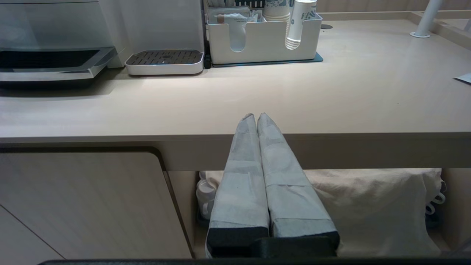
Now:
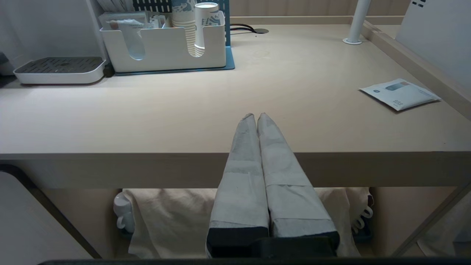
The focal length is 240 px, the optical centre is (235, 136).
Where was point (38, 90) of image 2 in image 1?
[148, 81]
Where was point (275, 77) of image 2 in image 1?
[365, 68]
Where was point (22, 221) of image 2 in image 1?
[141, 202]
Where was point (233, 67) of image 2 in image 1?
[321, 59]
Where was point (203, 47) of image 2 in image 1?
[298, 40]
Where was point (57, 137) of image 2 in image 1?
[197, 121]
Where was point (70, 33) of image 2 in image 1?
[173, 27]
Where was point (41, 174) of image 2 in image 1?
[178, 155]
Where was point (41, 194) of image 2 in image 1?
[167, 176]
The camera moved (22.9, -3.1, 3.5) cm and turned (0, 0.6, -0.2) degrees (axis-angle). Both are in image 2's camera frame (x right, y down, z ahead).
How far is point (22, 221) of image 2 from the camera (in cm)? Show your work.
Same point in image 1: (141, 202)
Lens distortion: small
With the camera's turn undone = (141, 202) rotated by (0, -0.6, 0.2) degrees = (138, 202)
Disparity in x = 138 - 22 = 116 px
Pixels from centre = 138 - 235 = -97 px
Depth = (focal length · move right - pixels from centre · move ahead) / disparity = (240 · 22.9 - (-97) · 3.5) / 116 = (5496 - (-339.5)) / 116 = 5835.5 / 116 = 50.3 cm
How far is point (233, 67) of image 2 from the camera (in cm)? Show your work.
Same point in image 1: (321, 59)
Lens distortion: small
With the camera's turn undone = (321, 59) rotated by (0, -0.6, 0.2) degrees = (318, 60)
Disparity in x = 318 - 233 = 85 px
Pixels from centre = 318 - 235 = 83 px
Depth = (focal length · move right - pixels from centre · move ahead) / disparity = (240 · 22.9 - 83 · 3.5) / 85 = (5496 - 290.5) / 85 = 5205.5 / 85 = 61.2 cm
